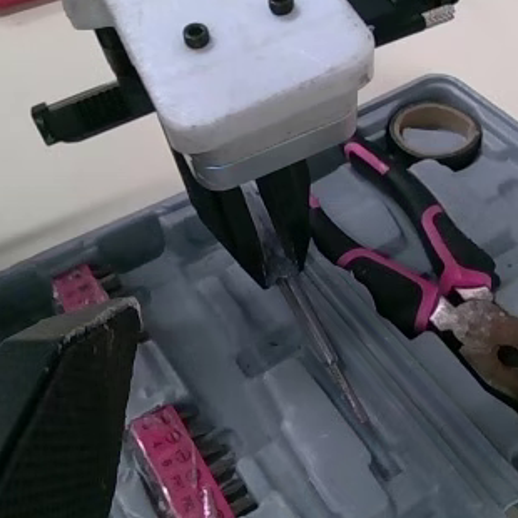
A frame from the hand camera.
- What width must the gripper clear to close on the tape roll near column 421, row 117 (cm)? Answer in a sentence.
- The width of the tape roll near column 421, row 117 is 4.3 cm.
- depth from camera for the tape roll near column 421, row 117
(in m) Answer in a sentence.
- The tape roll near column 421, row 117 appears at a camera distance of 0.314 m.
